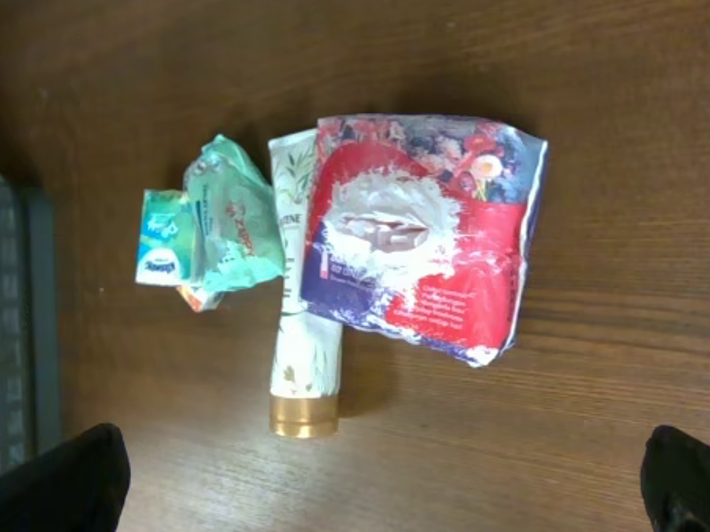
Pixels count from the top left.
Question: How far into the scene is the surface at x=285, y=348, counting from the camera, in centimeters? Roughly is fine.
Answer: approximately 34 centimeters

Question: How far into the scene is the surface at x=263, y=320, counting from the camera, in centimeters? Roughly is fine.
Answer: approximately 42 centimeters

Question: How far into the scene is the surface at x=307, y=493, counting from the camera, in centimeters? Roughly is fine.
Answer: approximately 40 centimeters

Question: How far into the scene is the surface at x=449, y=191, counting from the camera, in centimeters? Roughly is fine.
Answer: approximately 26 centimeters

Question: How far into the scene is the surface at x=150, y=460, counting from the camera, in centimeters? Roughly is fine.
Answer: approximately 51 centimeters

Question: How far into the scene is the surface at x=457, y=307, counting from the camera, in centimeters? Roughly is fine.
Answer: approximately 26 centimeters

